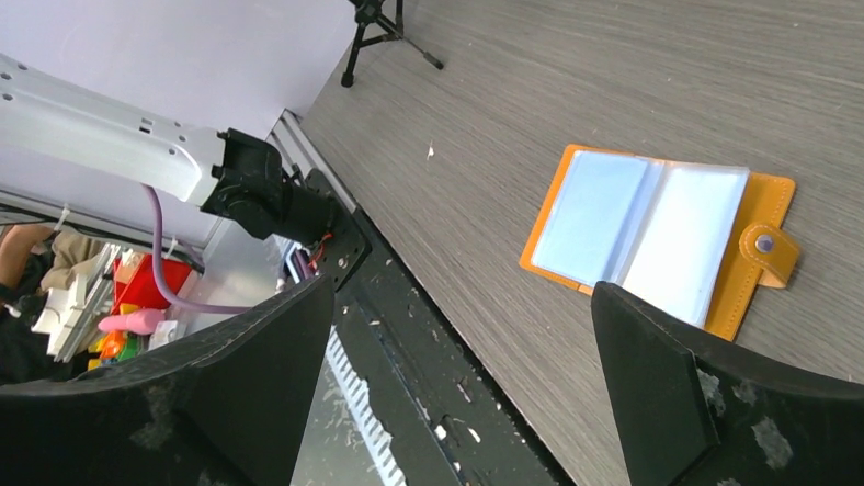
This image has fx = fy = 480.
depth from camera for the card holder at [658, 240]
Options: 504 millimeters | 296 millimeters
296 millimeters
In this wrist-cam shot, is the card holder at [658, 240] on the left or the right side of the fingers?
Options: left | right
right
